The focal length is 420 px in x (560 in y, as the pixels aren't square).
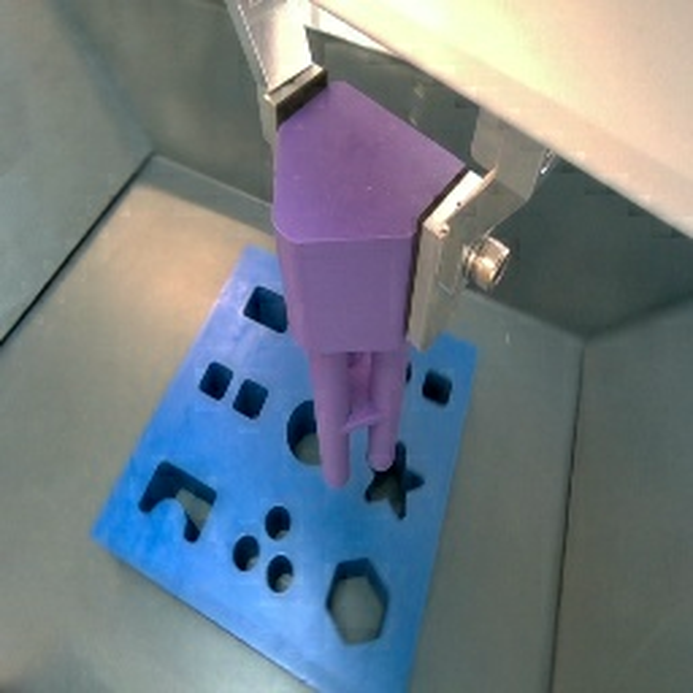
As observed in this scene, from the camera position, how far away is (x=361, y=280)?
0.409 feet

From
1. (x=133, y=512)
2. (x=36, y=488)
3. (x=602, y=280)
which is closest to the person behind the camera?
(x=133, y=512)

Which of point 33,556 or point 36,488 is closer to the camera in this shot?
point 33,556

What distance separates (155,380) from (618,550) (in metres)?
0.398

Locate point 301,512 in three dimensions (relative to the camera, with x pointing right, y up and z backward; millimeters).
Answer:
(-26, -90, -302)

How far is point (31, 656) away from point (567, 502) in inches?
16.83

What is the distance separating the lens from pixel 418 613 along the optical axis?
27.8 cm

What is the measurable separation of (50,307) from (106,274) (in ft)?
0.194

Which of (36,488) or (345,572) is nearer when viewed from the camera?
(345,572)

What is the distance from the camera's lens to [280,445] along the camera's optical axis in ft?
1.060

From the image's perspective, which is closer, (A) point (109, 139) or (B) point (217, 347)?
(B) point (217, 347)

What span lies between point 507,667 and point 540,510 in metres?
0.099

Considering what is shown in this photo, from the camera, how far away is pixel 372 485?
341 millimetres

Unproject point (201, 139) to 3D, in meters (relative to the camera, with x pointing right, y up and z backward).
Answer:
(-0.159, 0.181, -0.489)

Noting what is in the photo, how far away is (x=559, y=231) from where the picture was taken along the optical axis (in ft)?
1.257

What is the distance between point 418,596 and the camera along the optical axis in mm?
282

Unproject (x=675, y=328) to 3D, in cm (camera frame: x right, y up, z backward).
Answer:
(27.9, 1.1, -34.6)

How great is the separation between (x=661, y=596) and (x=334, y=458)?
23.6 cm

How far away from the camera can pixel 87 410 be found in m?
0.385

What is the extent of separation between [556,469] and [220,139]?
1.408ft

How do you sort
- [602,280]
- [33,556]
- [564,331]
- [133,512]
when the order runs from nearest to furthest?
1. [133,512]
2. [33,556]
3. [602,280]
4. [564,331]

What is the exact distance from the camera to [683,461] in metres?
0.294

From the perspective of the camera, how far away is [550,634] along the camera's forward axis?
0.317 metres
